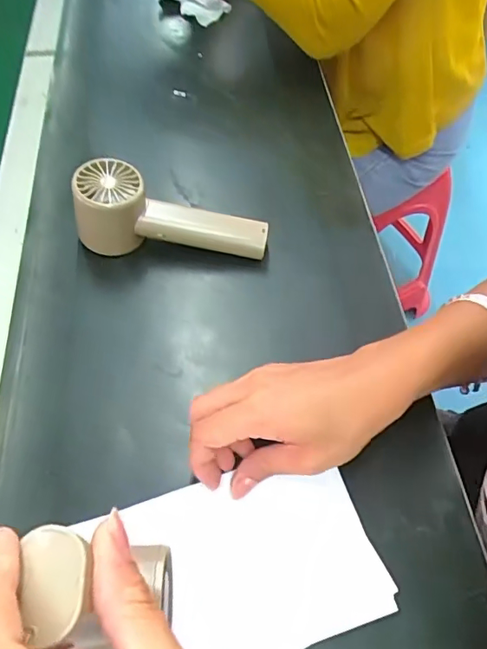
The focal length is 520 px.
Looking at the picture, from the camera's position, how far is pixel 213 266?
0.434 metres

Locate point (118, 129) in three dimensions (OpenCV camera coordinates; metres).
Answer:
(-0.140, -0.219, 0.576)

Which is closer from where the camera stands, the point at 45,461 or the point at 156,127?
the point at 45,461

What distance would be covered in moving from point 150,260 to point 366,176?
1.539ft

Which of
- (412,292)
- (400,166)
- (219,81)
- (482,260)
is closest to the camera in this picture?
(219,81)

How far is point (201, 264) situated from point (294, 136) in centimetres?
18.5

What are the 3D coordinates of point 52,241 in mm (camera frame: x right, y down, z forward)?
(-161, -70, 433)

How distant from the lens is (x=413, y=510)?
1.094 feet

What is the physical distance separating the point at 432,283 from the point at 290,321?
2.891 feet

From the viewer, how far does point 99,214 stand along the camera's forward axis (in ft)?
1.305

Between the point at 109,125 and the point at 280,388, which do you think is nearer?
the point at 280,388

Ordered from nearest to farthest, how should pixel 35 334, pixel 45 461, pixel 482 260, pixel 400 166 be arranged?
pixel 45 461
pixel 35 334
pixel 400 166
pixel 482 260

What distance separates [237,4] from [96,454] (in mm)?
548

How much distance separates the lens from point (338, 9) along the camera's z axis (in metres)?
0.527

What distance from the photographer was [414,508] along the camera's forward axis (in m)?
0.334

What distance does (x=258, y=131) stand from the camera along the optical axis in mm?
536

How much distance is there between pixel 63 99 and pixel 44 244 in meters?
0.208

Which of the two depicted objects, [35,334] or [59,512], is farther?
[35,334]

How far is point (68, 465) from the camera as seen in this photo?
0.332 metres

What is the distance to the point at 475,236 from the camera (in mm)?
1494

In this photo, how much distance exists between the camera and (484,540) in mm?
330

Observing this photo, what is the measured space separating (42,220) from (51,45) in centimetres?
29.0

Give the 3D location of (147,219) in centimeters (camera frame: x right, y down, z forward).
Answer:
(-7.9, -8.7, 42.4)
